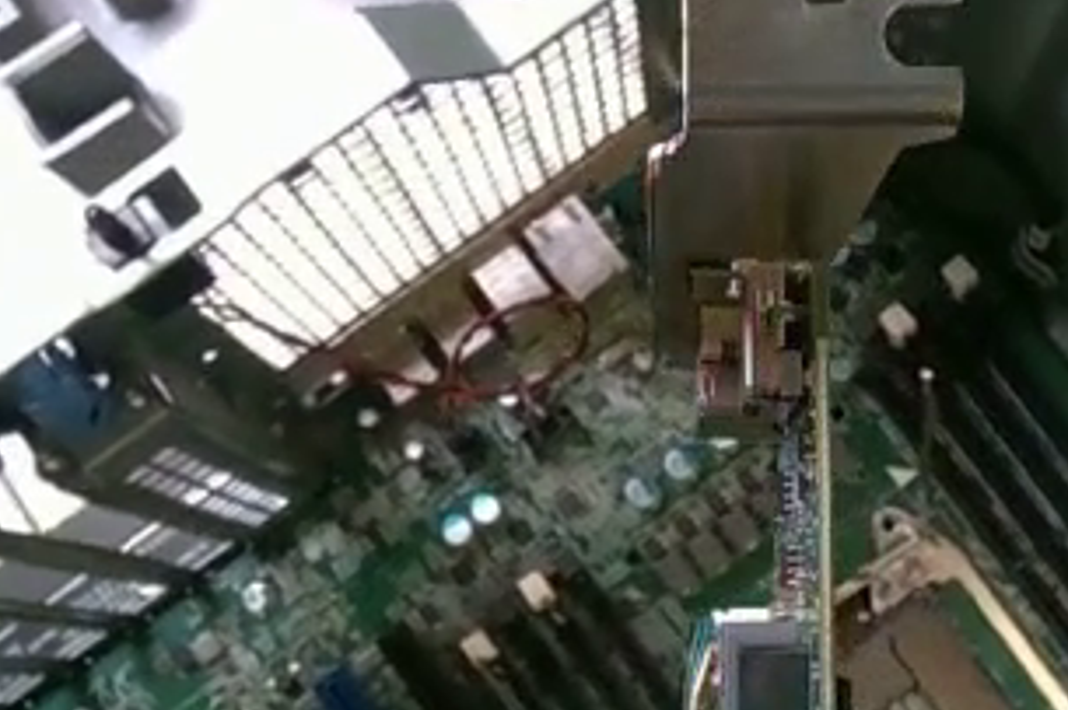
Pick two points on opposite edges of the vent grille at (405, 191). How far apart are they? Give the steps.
Actual span ≈ 11.0 cm
Edges: (219, 324), (635, 27)
Apparent span = √((635 − 219)² + (324 − 27)²) = 511 px
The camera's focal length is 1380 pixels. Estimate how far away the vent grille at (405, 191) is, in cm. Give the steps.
Distance from the camera = focal length × actual span / apparent span = 1380 × 11.0 / 511 = 29.7 cm
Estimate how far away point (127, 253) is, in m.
0.224
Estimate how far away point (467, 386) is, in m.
0.371
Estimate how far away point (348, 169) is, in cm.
24.9
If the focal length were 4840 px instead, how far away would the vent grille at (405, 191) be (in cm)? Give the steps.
Distance from the camera = focal length × actual span / apparent span = 4840 × 11.0 / 511 = 104.2 cm
